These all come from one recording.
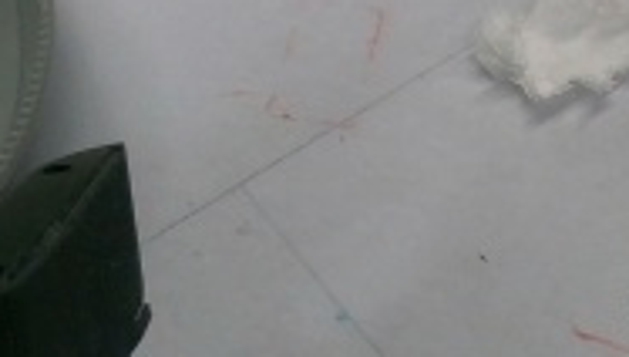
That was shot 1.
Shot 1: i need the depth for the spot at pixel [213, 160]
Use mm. 188
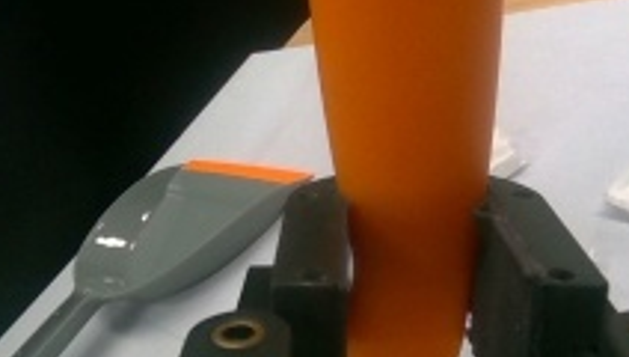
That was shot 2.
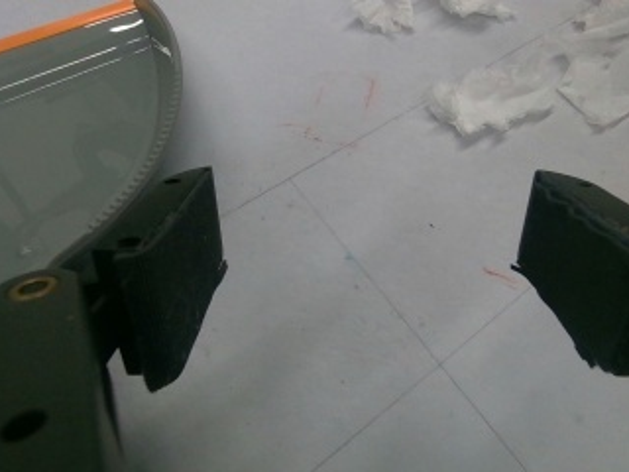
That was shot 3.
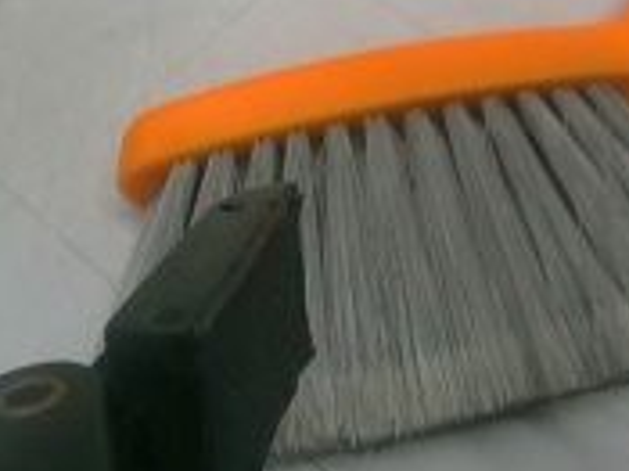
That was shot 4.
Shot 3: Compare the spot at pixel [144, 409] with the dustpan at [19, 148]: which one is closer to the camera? spot at pixel [144, 409]
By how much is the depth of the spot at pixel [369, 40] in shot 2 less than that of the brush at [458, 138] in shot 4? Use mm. 73
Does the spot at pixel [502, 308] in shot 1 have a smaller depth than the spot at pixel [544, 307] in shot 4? no
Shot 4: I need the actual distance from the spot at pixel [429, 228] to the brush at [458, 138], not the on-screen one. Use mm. 20
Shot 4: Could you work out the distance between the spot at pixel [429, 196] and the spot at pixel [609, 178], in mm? 36
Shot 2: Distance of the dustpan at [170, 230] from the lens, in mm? 526
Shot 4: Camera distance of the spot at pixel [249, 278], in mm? 82
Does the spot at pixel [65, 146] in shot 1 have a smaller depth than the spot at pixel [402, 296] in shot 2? no
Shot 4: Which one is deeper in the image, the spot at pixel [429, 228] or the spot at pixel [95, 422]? spot at pixel [429, 228]
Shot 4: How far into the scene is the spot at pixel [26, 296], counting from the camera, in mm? 173
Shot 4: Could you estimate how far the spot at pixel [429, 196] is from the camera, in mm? 152
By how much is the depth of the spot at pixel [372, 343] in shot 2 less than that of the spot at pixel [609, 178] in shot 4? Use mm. 46
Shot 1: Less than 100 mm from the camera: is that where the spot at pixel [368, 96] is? no
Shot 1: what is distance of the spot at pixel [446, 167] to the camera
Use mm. 184
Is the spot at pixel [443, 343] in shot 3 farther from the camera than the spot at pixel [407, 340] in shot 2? yes
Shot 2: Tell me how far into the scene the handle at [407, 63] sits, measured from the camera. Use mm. 83
